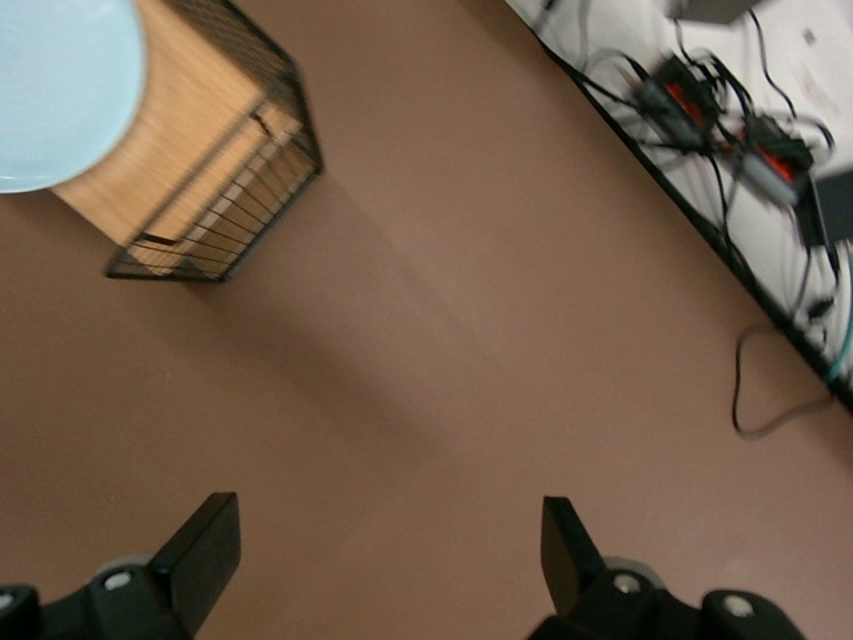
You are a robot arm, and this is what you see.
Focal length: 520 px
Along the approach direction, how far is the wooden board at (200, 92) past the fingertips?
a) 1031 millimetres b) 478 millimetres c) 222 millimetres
c
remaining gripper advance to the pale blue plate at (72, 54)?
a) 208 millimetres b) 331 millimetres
a
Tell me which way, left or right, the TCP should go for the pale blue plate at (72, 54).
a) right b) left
b
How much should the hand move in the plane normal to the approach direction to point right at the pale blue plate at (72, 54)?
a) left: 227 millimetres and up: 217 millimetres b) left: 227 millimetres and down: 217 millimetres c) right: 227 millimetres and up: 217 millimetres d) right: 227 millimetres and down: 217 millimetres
a
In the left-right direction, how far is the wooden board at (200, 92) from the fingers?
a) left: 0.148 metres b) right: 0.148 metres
a
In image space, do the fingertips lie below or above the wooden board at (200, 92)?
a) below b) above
a
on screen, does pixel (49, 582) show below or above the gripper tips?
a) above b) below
b
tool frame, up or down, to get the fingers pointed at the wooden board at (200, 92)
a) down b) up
b
